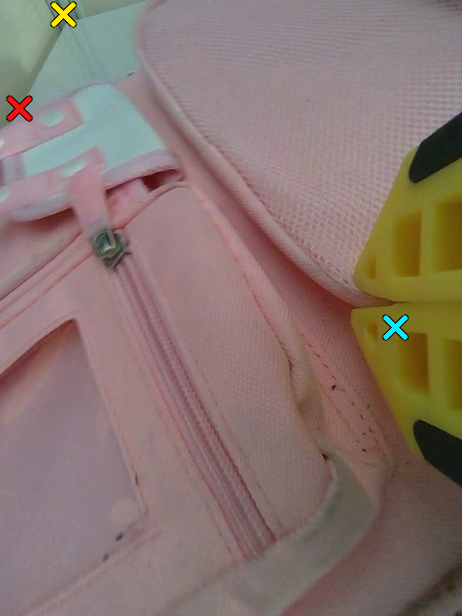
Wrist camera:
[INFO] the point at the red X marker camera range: 46cm
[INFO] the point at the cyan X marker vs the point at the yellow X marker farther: The point at the yellow X marker
